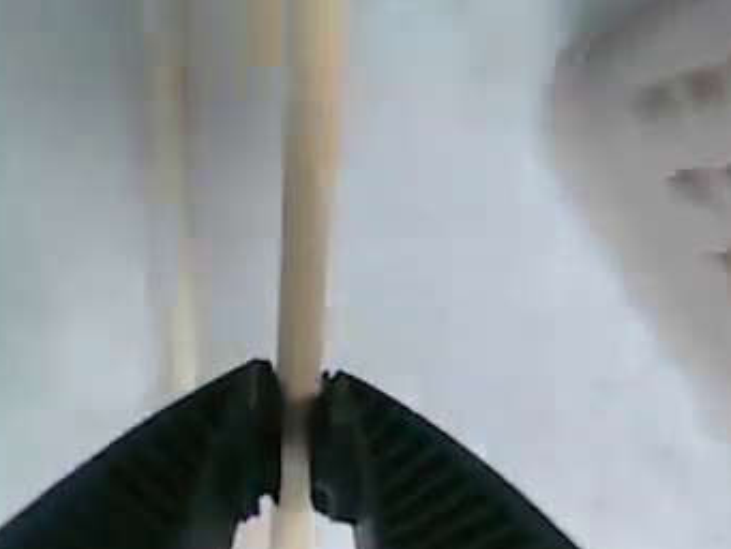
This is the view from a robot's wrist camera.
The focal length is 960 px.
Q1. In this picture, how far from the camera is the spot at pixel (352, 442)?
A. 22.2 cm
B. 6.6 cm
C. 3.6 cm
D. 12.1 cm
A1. D

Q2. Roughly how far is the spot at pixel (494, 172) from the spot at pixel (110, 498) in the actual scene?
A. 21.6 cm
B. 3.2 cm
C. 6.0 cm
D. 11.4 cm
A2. D

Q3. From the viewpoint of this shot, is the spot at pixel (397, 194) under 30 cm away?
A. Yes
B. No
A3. A

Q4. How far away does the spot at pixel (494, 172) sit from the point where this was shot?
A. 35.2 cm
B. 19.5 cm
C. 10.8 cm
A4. B

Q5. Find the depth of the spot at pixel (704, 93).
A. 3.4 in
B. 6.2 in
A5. B

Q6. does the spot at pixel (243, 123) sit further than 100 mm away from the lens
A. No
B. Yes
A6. B

